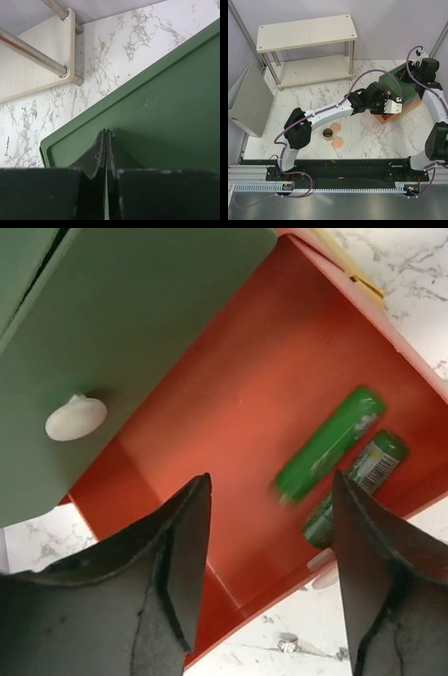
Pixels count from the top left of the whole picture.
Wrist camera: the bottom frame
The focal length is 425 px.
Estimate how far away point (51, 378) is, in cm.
13.5
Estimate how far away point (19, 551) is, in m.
0.50
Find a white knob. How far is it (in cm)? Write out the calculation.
Pixel: (75, 416)
Edges: (52, 439), (99, 399)
Size in pixels = sqrt((99 - 52)**2 + (439 - 399)**2) = 62 px
Physical size ~ 2.2 cm
Distance = focal length * physical size / size in pixels = 425 * 2.2 / 62 = 15.1 cm
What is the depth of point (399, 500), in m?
0.19
